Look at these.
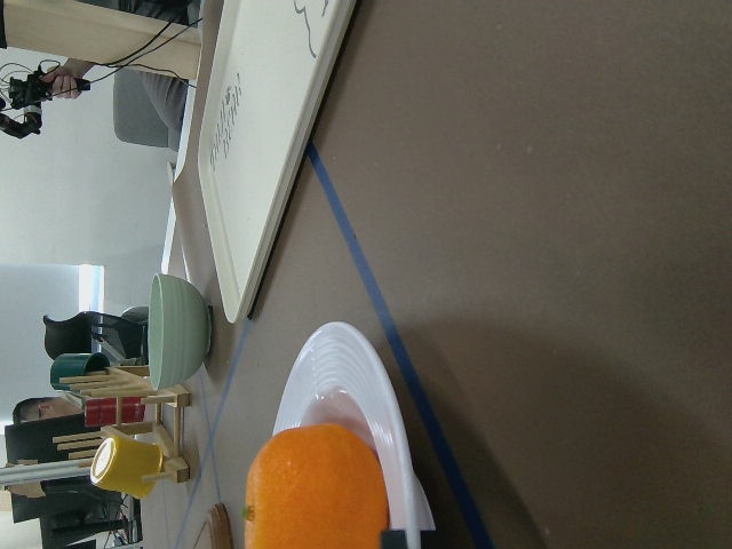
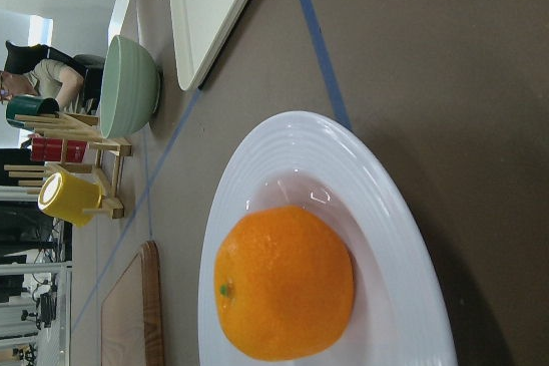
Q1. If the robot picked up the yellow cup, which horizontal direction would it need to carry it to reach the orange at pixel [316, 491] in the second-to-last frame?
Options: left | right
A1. right

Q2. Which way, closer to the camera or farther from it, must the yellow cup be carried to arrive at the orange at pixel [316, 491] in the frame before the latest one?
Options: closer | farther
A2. closer

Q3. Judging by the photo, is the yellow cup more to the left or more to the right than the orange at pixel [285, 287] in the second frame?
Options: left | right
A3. left

